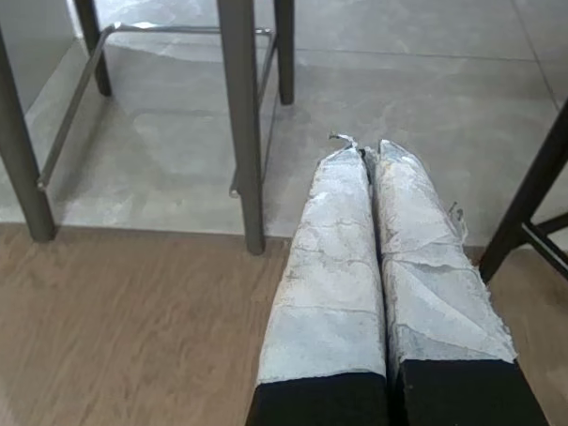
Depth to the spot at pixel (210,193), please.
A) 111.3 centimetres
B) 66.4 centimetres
A
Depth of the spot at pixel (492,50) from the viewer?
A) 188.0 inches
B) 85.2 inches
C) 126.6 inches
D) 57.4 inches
D
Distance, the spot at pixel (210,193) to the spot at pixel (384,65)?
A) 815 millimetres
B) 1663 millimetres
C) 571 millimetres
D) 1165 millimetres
C
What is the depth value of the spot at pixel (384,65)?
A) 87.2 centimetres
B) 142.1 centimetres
B
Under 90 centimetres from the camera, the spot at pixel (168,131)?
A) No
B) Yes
A
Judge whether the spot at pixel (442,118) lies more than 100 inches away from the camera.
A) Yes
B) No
B
